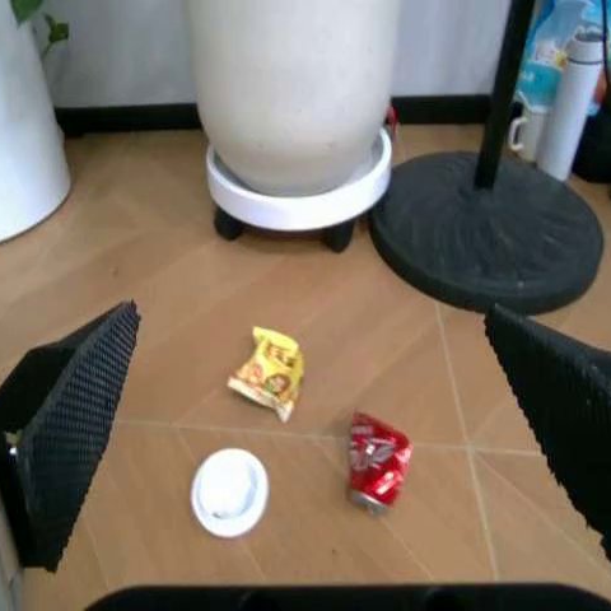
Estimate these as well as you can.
**Measure the width of the white round lid at column 231, row 489 from the image.**
0.097 m

**How far is it from the red wrapper at column 377, row 460 over to the yellow wrapper at column 269, row 369?**
0.201 m

**The white round lid at column 231, row 489 and the yellow wrapper at column 269, row 369: which is further from the camera?**
The yellow wrapper

